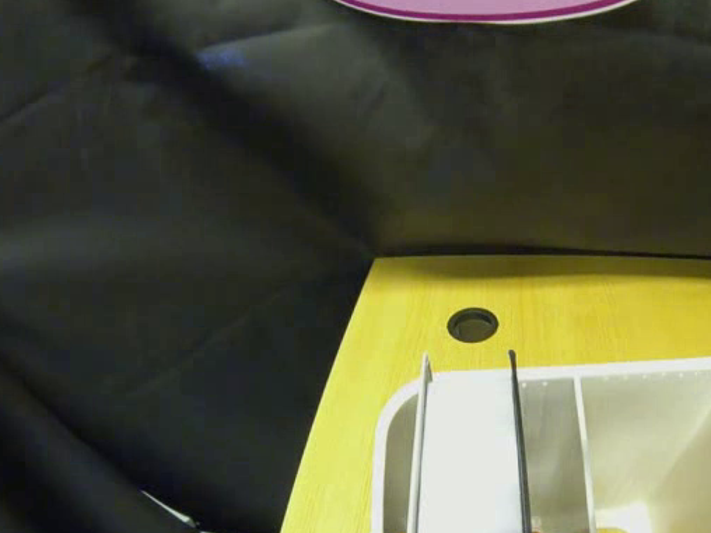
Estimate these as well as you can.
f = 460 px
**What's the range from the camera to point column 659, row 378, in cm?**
Around 15.1 cm

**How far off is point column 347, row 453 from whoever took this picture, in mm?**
Around 376 mm

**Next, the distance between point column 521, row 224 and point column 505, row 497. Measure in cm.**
Around 37.8 cm

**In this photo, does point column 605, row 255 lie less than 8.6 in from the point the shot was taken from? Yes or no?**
No

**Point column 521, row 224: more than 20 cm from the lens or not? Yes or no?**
Yes

